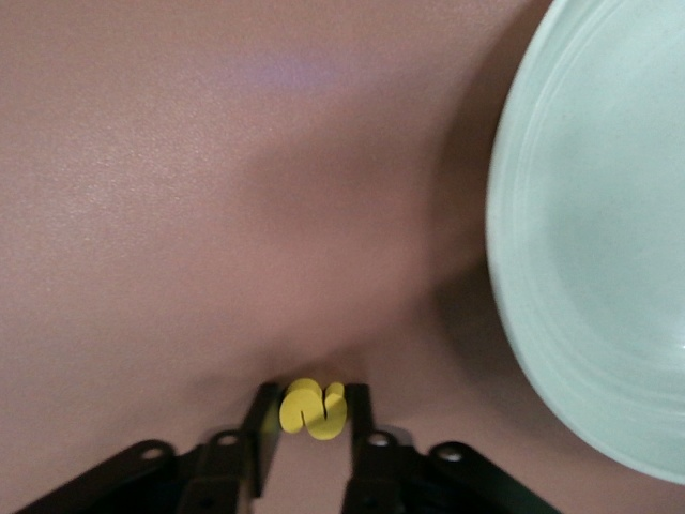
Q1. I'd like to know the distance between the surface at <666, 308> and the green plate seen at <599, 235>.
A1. 4.0cm

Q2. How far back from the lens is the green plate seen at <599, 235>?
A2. 14.4cm

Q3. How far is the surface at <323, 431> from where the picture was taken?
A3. 15.1cm

